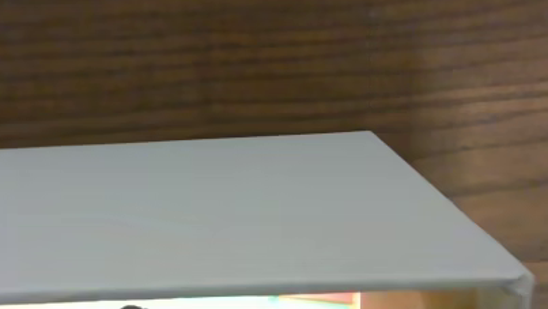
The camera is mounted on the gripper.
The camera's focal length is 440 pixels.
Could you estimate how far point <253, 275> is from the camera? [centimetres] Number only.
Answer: 6.6
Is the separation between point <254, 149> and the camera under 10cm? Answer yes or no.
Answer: No
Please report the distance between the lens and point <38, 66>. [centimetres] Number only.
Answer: 15.6
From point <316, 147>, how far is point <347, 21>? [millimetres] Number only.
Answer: 47
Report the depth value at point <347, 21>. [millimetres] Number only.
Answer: 155
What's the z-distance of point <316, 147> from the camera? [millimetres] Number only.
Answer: 143
